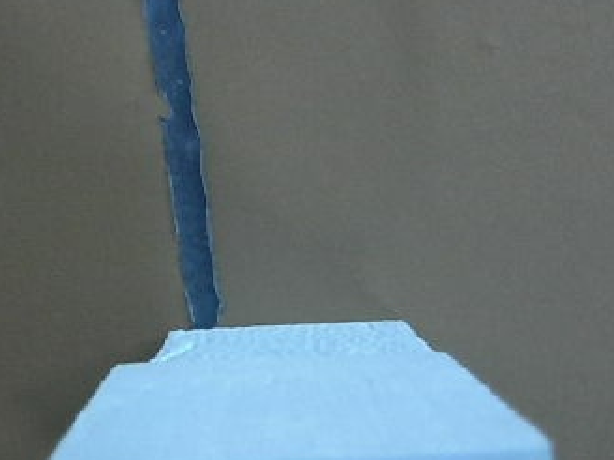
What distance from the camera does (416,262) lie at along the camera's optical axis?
226mm

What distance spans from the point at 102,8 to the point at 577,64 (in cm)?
12.1

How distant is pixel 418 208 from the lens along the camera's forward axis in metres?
0.225

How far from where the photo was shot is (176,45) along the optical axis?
8.63 inches

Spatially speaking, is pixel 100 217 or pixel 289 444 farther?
pixel 100 217

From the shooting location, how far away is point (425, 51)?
0.222m

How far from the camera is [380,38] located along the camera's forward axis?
8.71 inches

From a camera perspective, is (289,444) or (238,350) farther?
(238,350)

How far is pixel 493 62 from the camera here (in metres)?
0.223

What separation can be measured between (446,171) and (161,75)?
3.01 inches

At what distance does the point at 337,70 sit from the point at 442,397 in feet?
0.333

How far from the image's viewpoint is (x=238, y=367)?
165mm

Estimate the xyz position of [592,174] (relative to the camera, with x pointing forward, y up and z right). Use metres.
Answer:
(0.226, 0.014, 0.071)

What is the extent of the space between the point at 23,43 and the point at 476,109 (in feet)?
0.383

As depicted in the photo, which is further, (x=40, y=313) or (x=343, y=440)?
(x=40, y=313)

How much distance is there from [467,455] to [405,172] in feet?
0.368

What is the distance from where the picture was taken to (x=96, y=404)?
136mm

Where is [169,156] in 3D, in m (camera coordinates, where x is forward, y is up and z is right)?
(0.221, 0.019, -0.035)

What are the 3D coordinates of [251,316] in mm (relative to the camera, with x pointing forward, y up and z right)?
(225, -22, -14)

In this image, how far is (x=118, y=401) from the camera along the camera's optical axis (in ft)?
0.454

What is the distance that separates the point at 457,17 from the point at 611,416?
108 mm

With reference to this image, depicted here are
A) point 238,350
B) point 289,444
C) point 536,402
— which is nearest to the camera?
point 289,444

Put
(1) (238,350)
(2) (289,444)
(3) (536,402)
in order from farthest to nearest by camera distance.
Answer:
(3) (536,402), (1) (238,350), (2) (289,444)
